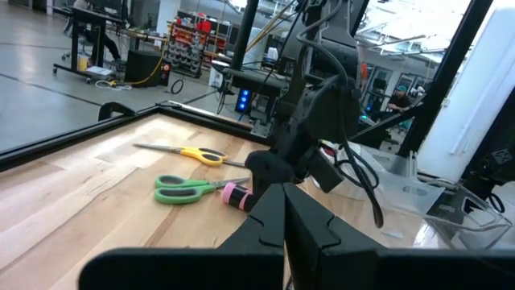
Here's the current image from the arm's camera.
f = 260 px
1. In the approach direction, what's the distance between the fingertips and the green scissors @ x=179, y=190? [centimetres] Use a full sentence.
The forward offset of the green scissors @ x=179, y=190 from the gripper's fingertips along the gripper's pointing direction is 25.9cm.
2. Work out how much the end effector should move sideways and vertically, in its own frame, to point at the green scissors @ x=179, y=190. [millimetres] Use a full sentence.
To line the gripper up with the green scissors @ x=179, y=190 in its own frame, it should move 134mm to the left and 143mm down.
